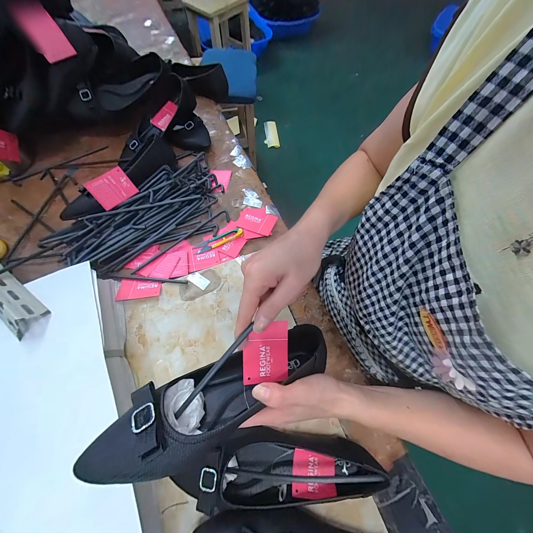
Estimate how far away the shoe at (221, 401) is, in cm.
24.4
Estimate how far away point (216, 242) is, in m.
0.45
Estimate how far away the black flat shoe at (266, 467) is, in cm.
29.2
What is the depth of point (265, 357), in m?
0.28
